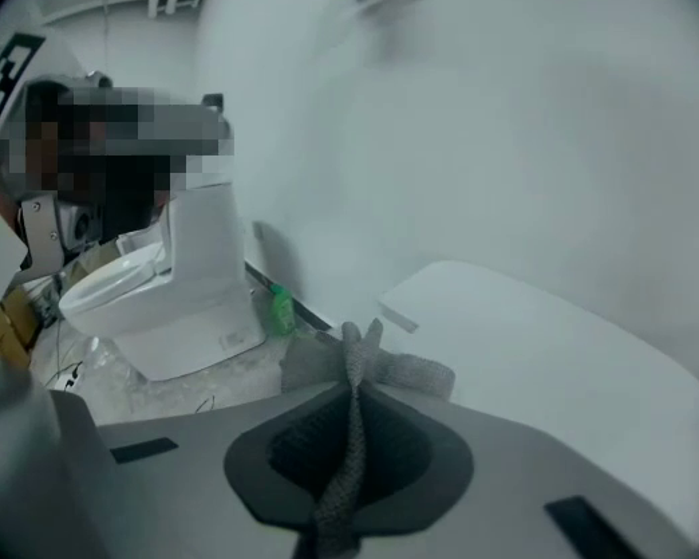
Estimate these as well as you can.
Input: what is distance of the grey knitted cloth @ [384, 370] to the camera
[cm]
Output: 11.8 centimetres.
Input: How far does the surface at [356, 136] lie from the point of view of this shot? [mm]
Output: 379 millimetres.
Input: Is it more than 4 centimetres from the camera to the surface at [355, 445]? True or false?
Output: True.
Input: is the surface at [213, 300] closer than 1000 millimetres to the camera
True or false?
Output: True.
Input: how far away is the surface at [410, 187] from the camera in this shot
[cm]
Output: 34.5 centimetres.
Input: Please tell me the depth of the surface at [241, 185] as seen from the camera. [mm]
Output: 916 millimetres.
